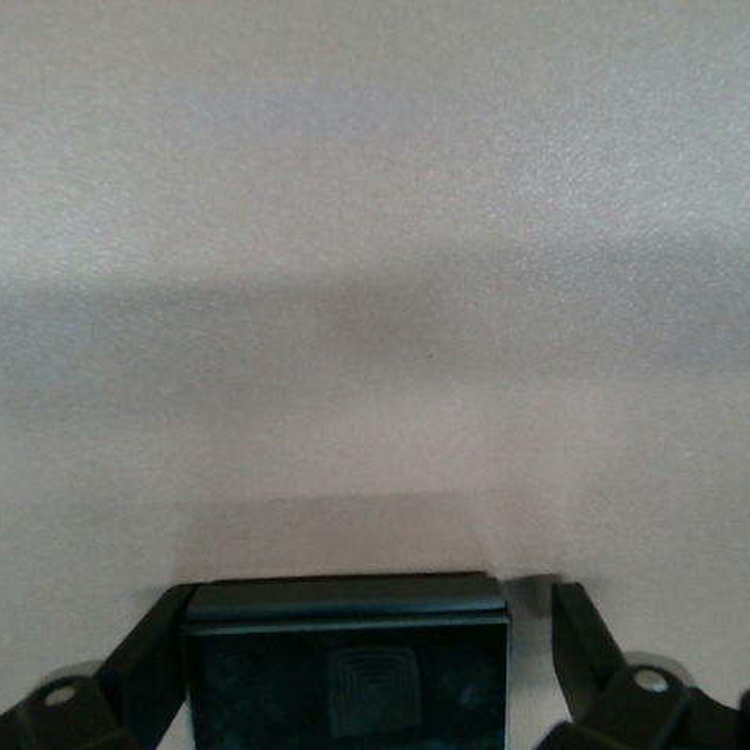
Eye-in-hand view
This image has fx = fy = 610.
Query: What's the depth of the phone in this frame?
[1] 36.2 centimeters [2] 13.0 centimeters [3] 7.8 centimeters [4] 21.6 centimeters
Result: [2] 13.0 centimeters
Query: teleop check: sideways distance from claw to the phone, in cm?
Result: 0.5 centimeters to the left
